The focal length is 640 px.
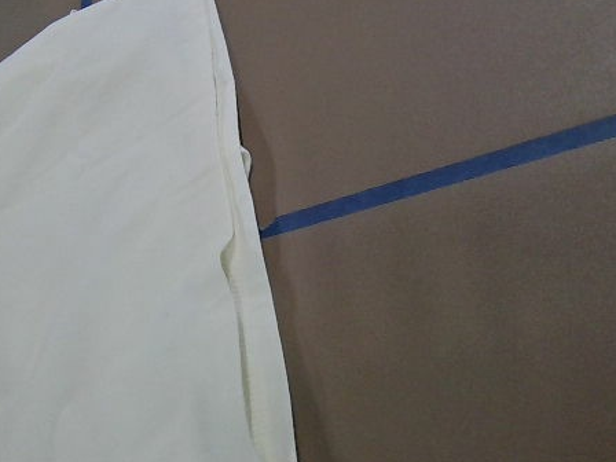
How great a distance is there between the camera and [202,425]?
29.4cm

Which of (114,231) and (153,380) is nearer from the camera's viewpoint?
(153,380)

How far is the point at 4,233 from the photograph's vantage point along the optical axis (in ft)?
1.343

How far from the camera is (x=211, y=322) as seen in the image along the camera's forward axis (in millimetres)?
313

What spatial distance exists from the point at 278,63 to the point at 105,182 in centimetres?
12.8

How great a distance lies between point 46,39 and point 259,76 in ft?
0.664

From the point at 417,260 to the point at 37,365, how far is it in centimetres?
21.9

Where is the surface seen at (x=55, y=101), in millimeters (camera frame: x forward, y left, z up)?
(437, 174, 90)

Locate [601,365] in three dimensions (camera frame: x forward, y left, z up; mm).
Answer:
(238, -109, -50)

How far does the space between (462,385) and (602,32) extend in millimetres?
168

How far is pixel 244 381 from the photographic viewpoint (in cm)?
29.4

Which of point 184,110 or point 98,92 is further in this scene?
point 98,92

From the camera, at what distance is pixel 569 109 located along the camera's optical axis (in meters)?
0.278

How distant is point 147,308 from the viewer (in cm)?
33.4

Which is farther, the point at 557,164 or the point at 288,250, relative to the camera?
the point at 288,250

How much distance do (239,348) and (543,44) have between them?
200mm

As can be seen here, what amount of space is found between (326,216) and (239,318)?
0.065 meters

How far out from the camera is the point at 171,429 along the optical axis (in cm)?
30.1

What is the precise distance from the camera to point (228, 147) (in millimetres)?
351

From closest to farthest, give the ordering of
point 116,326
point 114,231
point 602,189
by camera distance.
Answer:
point 602,189 → point 116,326 → point 114,231

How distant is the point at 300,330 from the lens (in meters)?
0.295

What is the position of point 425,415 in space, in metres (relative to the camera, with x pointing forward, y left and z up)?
(0.258, -0.048, -0.075)

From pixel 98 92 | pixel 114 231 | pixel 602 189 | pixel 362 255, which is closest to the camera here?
pixel 602 189
